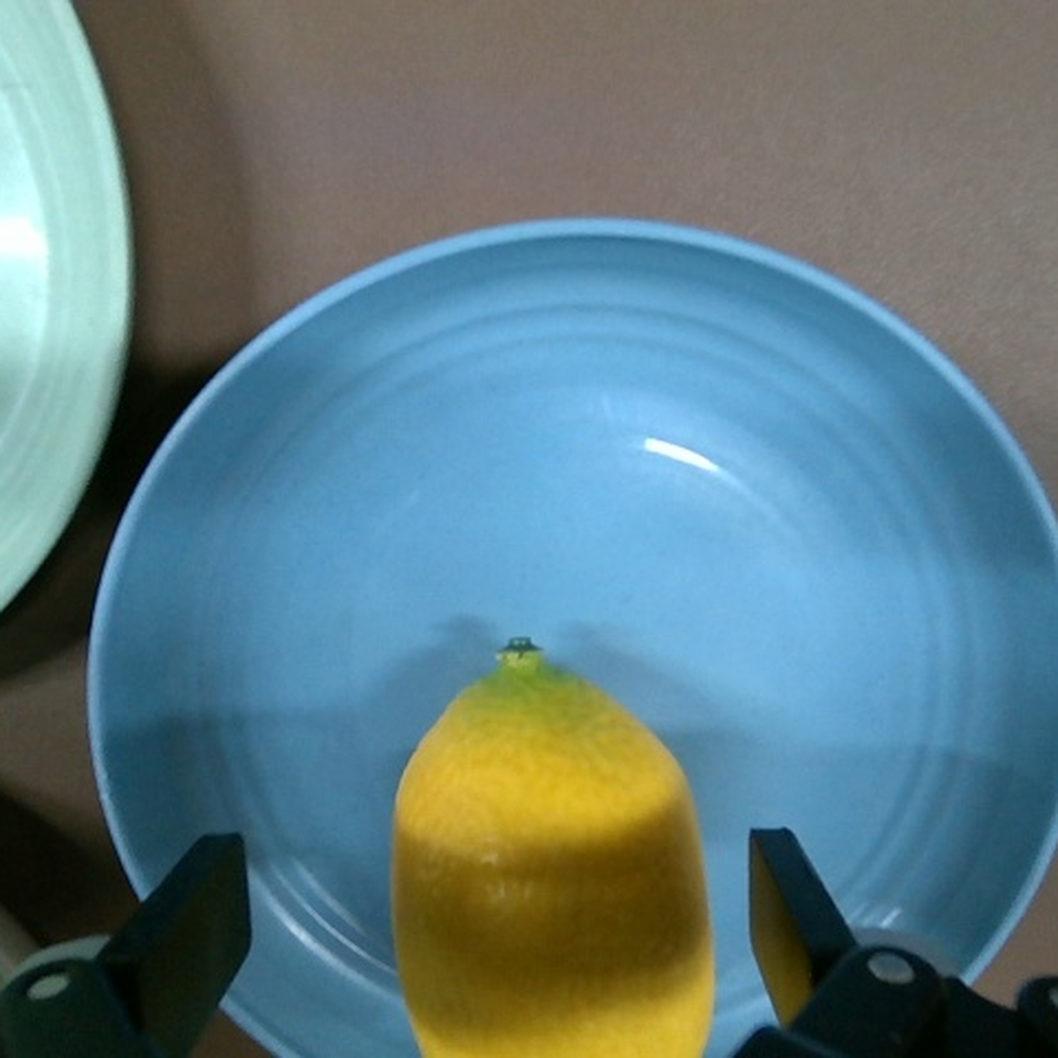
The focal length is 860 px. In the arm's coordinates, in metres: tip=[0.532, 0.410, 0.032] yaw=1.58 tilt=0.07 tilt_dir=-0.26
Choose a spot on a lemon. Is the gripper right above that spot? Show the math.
Lemon: at (554, 931)
Where the gripper would land: (500, 842)
Error right in the picture: about 0.011 m
Error up in the picture: about 0.002 m
Picture right, in the arm's axes = (cos(yaw), sin(yaw)) = (cos(1.58), sin(1.58)) = (-0.009, 1.000)
Picture up, in the arm's axes = (-sin(yaw), cos(yaw)) = (-1.000, -0.009)
Move = error right * picture right + error up * picture up = 0.011 * (-0.009, 1.000) + 0.002 * (-1.000, -0.009) = (-0.002, 0.011) m
Goal = tip + move = (0.532, 0.410) + (-0.002, 0.011) = (0.530, 0.421) m
Distance to move = sqrt((-0.002)^2 + 0.011^2) = 0.011 m
Lined up (within 0.02 m)? 0.011 < 0.02, so yes
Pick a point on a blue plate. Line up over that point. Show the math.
Blue plate: at (635, 446)
Where the gripper would land: (500, 842)
Error right in the picture: about 0.029 m
Error up in the picture: about 0.074 m
Picture right, in the arm's axes = (cos(yaw), sin(yaw)) = (cos(1.58), sin(1.58)) = (-0.009, 1.000)
Picture up, in the arm's axes = (-sin(yaw), cos(yaw)) = (-1.000, -0.009)
Move = error right * picture right + error up * picture up = 0.029 * (-0.009, 1.000) + 0.074 * (-1.000, -0.009) = (-0.074, 0.028) m
Goal = tip + move = (0.532, 0.410) + (-0.074, 0.028) = (0.458, 0.438) m
Distance to move = sqrt((-0.074)^2 + 0.028^2) = 0.079 m
Already lined up (within 0.02 m)? 0.079 >= 0.02, so no
